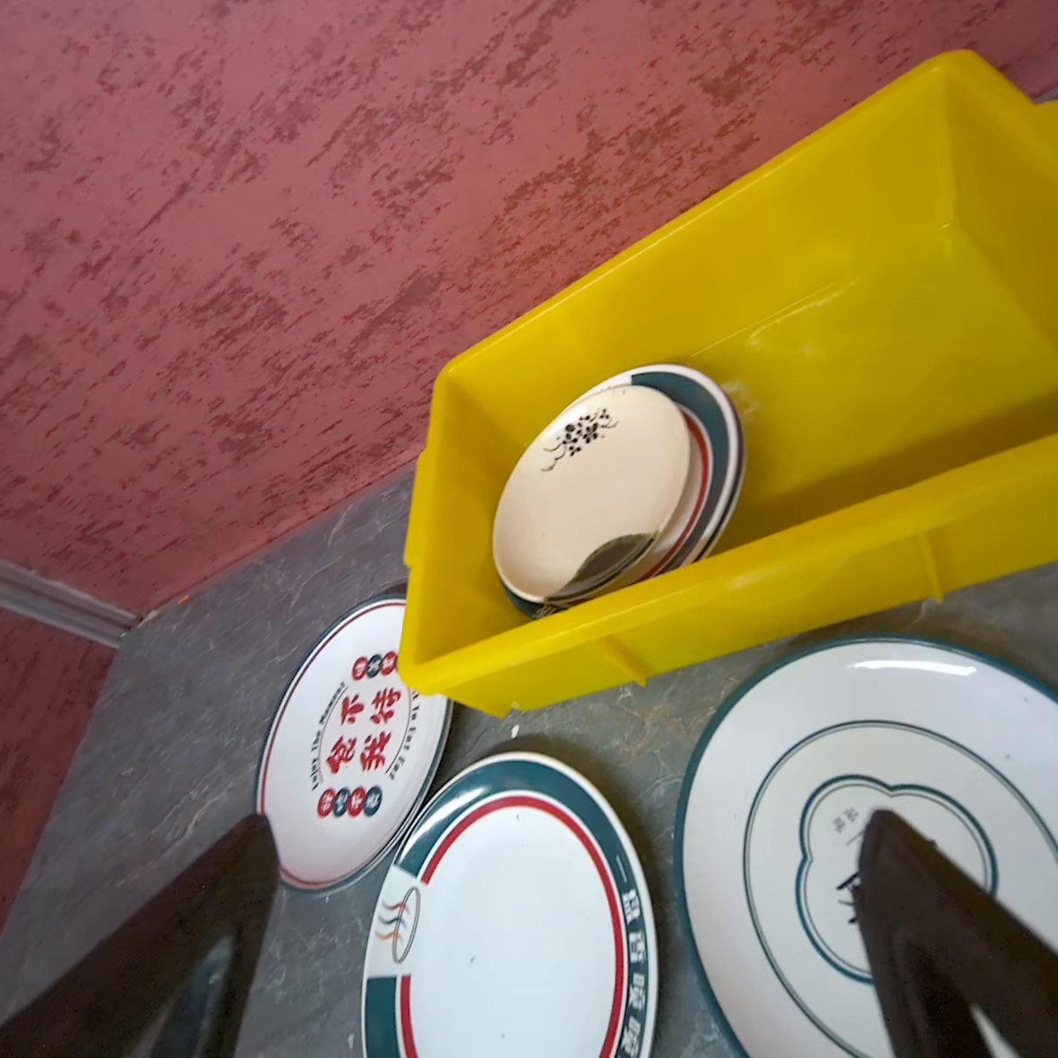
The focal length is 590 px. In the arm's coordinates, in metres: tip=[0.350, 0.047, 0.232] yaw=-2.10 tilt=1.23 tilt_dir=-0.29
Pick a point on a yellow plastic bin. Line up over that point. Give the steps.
Yellow plastic bin: at (994, 361)
Going straight down, the gripper lands at: (853, 954)
Error right in the image ≈ 0.147 m
Error up in the image ≈ 0.234 m
Image right, in the arm's axes = (cos(yaw), sin(yaw)) = (cos(-2.10), sin(-2.10)) = (-0.505, -0.863)
Image up, in the arm's axes = (-sin(yaw), cos(yaw)) = (0.863, -0.505)
Move = error right × image right + error up × image up = 0.147 × (-0.505, -0.863) + 0.234 × (0.863, -0.505) = (0.128, -0.245) m
Goal = tip + move = (0.350, 0.047) + (0.128, -0.245) = (0.478, -0.198) m
Distance to move = √(0.128² + (-0.245)²) = 0.276 m
Lined up to begin with (within 0.02 m)? 0.276 ≥ 0.02, so no
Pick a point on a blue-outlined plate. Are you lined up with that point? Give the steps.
Blue-outlined plate: at (511, 935)
Going straight down, the gripper lands at: (853, 954)
Error right in the image ≈ -0.167 m
Error up in the image ≈ 0.017 m
Image right, in the arm's axes = (cos(yaw), sin(yaw)) = (cos(-2.10), sin(-2.10)) = (-0.505, -0.863)
Image up, in the arm's axes = (-sin(yaw), cos(yaw)) = (0.863, -0.505)
Move = error right × image right + error up × image up = -0.167 × (-0.505, -0.863) + 0.017 × (0.863, -0.505) = (0.099, 0.136) m
Goal = tip + move = (0.350, 0.047) + (0.099, 0.136) = (0.449, 0.183) m
Distance to move = √(0.099² + 0.136²) = 0.168 m
Lined up (within 0.02 m)? 0.168 ≥ 0.02, so no
